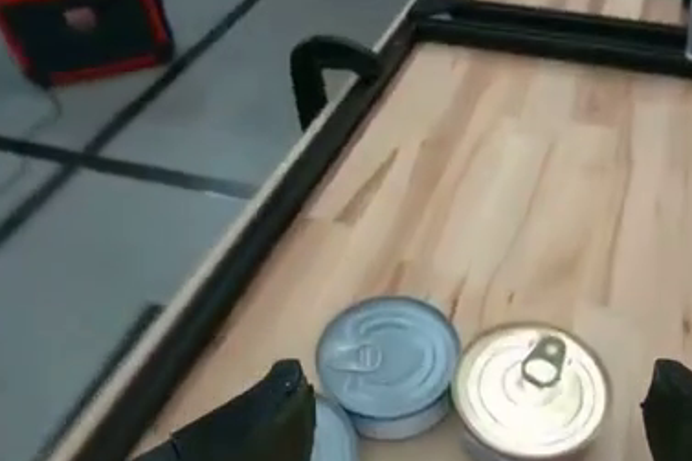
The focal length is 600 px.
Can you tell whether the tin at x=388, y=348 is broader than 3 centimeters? yep
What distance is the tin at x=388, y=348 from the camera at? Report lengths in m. 0.361 meters
